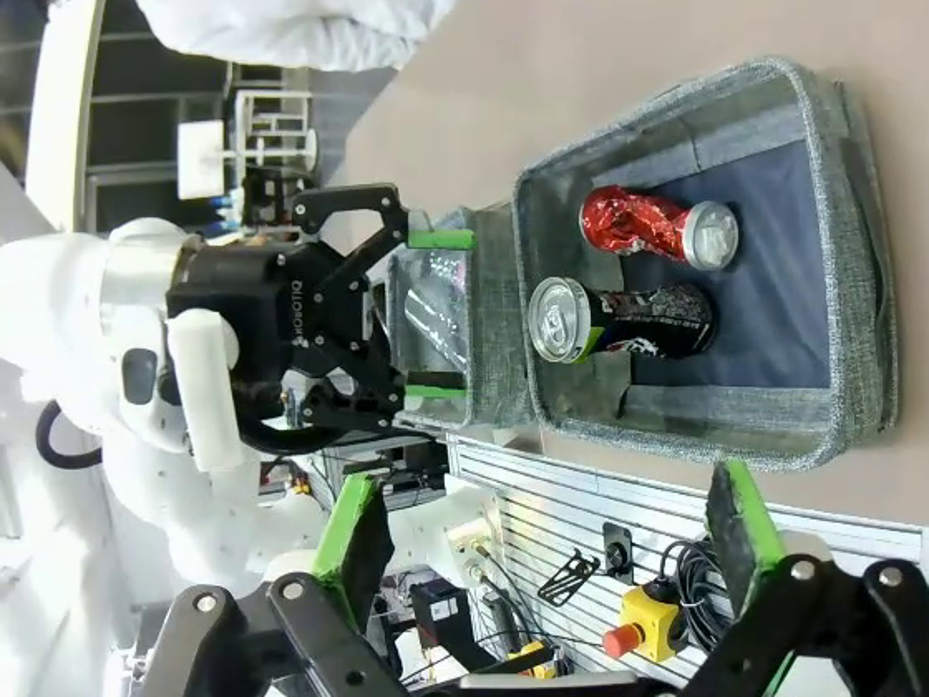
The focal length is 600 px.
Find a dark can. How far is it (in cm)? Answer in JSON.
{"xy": [576, 322], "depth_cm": 37.2}
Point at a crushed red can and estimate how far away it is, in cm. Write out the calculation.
Position in the image: (624, 223)
Edges: (655, 252), (664, 198)
Size in the image = sqrt((664 - 655)^2 + (252 - 198)^2) = 55 px
Real size: about 4.1 cm
Distance from the camera = focal length * real size / size in the image = 600 * 4.1 / 55 = 44.7 cm
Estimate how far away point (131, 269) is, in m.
0.30
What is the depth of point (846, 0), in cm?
30.8
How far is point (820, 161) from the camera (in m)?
0.27
